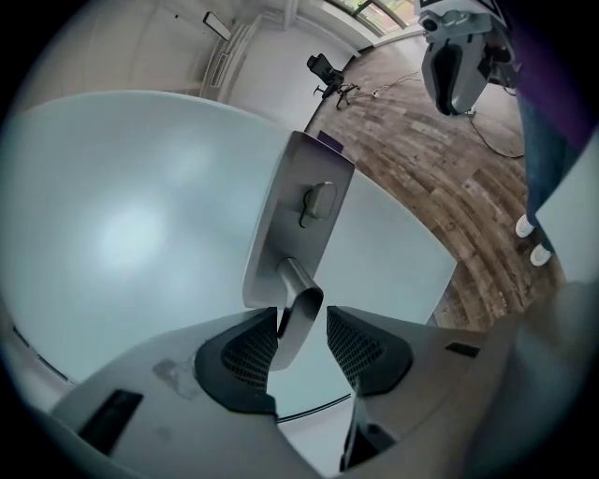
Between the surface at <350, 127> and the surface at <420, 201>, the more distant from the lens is the surface at <350, 127>.
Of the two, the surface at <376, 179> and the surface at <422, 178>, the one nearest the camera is the surface at <422, 178>.
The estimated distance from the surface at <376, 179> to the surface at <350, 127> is 1.323 m.
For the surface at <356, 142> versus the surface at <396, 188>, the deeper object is the surface at <356, 142>.
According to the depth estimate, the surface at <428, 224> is 0.771 m from the camera.
